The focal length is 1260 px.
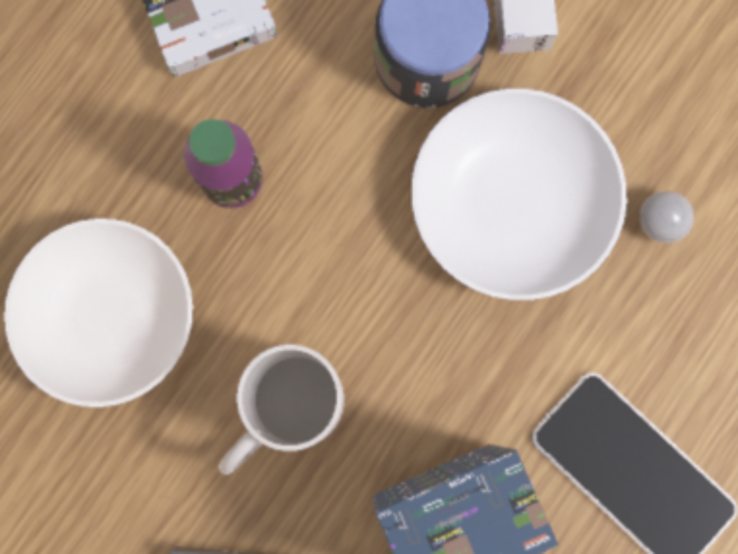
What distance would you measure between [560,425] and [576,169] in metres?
0.195

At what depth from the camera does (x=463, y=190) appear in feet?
3.194

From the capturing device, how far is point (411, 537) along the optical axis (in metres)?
0.780

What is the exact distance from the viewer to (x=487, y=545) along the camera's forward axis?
78.0 centimetres

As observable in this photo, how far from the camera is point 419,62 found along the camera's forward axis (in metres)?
0.883

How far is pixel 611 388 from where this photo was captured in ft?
3.130

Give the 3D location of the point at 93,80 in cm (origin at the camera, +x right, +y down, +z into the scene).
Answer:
(-21.8, -15.5, 98.6)

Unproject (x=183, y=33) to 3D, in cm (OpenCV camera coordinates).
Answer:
(-14.4, -18.8, 96.1)

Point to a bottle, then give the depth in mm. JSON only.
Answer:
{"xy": [223, 163], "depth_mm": 859}

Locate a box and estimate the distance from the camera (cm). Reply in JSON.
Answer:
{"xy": [463, 522], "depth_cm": 78.1}

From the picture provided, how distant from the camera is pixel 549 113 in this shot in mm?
960

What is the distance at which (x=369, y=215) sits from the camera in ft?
3.200

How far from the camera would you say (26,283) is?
3.075 feet
